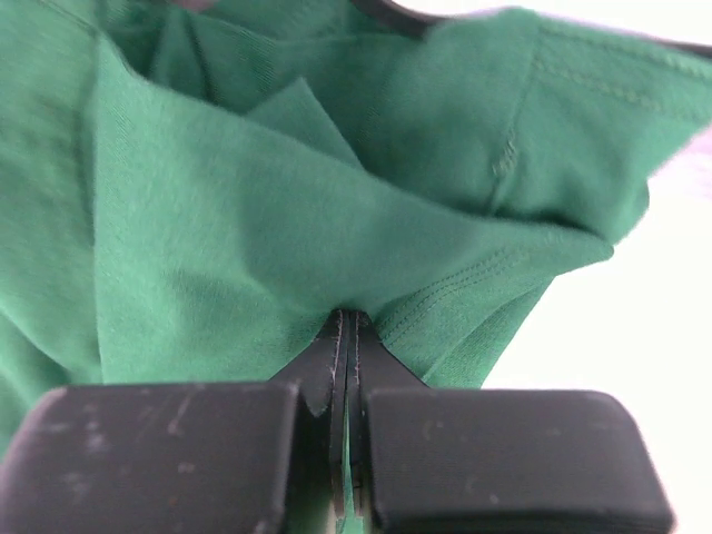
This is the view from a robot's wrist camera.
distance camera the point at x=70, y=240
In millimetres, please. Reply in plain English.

The camera sees the point at x=70, y=240 at a depth of 141 millimetres.

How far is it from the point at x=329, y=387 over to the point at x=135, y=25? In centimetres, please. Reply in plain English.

The distance from the point at x=329, y=387 to the point at x=135, y=25 is 10.8 centimetres.

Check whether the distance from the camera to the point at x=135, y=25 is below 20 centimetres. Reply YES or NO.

YES

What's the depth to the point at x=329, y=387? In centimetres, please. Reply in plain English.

Measured from the camera, the point at x=329, y=387 is 8.0 centimetres away.

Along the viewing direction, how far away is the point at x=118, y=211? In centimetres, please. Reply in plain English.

The camera is separated from the point at x=118, y=211 by 12.5 centimetres.

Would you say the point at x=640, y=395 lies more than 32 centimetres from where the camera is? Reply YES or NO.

NO

